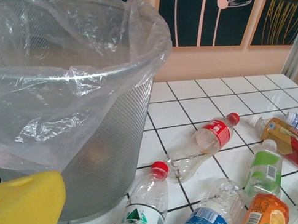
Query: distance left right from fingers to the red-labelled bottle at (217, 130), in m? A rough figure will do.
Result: 0.08 m right, more or less.
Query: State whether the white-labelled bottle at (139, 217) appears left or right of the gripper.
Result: Looks like left.
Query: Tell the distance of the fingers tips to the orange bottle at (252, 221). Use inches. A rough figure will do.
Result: I'd put it at 13 in.
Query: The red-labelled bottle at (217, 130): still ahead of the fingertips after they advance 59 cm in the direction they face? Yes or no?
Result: No.
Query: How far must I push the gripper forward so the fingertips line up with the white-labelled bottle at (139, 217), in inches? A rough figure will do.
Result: 6 in.
